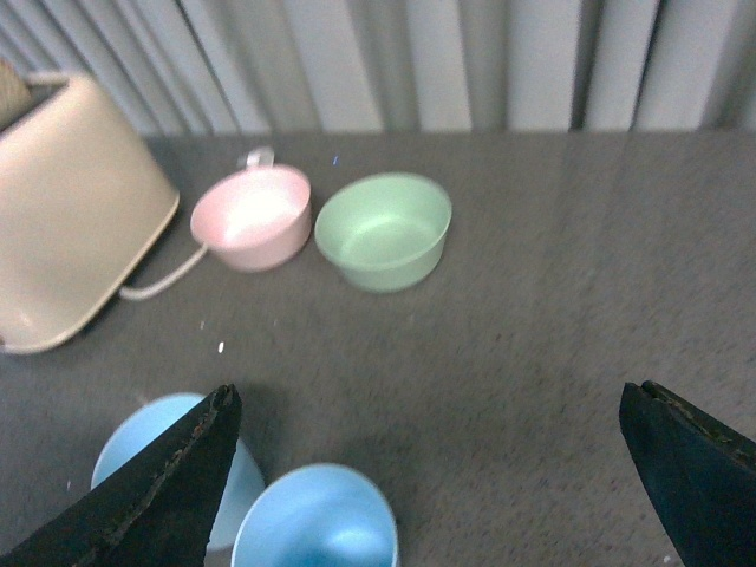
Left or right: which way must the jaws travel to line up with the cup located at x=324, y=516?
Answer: For alignment with the cup located at x=324, y=516, the direction of travel is left.
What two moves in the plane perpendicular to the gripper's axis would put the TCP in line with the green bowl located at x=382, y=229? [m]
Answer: The alignment correction needed for the green bowl located at x=382, y=229 in the end effector's frame is 0.006 m to the left and 0.108 m down.
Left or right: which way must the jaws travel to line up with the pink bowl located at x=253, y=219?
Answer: For alignment with the pink bowl located at x=253, y=219, the direction of travel is left.
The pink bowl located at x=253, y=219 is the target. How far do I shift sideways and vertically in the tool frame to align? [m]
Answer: The in-plane displacement from the gripper axis to the pink bowl located at x=253, y=219 amounts to 0.140 m to the left and 0.112 m down.
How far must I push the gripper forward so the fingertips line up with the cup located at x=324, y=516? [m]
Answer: Only counting the approach direction, the cup located at x=324, y=516 is forward of the fingertip plane by 0.089 m.
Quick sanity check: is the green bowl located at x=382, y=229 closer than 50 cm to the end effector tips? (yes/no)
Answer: Yes
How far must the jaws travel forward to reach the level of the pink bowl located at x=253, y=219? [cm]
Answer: The gripper's remaining advance to be level with the pink bowl located at x=253, y=219 is 38.4 cm.
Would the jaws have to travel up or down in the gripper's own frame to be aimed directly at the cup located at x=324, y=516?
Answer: In gripper coordinates, pointing straight at the cup located at x=324, y=516 requires the gripper to move down.
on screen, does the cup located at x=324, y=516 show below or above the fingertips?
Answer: In the camera image, the cup located at x=324, y=516 is below the fingertips.
